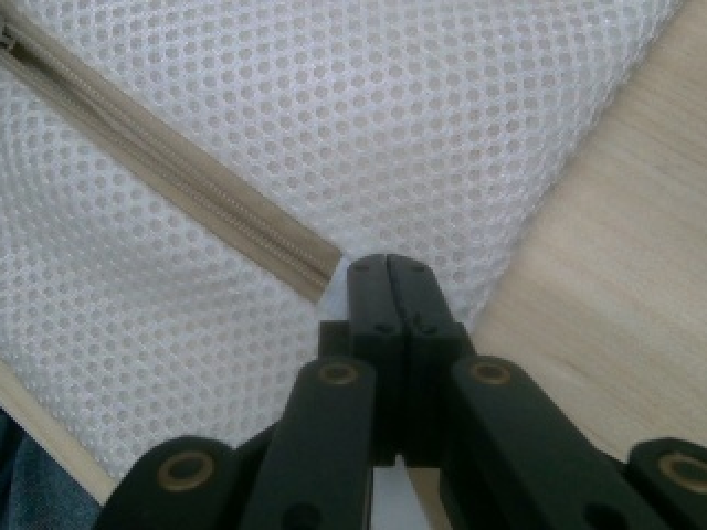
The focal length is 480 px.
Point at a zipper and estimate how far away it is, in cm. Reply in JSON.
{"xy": [151, 142], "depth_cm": 12.7}
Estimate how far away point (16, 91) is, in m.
0.13
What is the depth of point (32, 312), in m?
0.13
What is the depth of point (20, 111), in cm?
12.8
